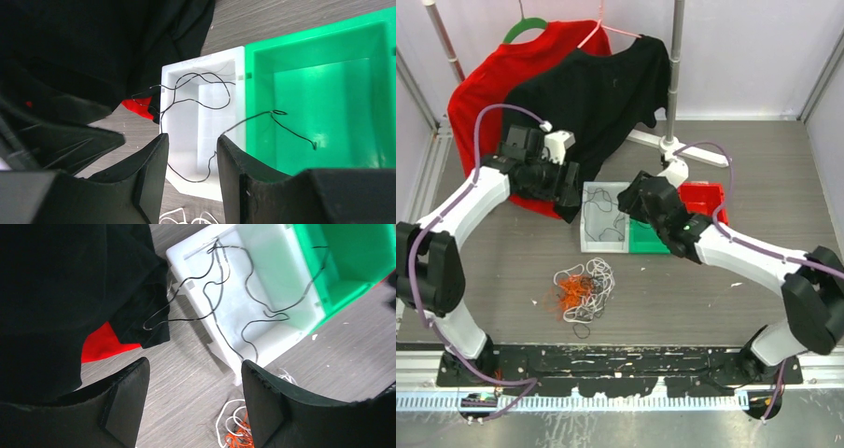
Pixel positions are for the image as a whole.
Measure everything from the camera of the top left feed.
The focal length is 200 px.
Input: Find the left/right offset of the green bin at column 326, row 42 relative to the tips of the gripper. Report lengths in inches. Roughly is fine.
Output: Right by 5 in.
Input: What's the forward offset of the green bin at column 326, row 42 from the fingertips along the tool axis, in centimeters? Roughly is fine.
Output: Roughly 9 cm.
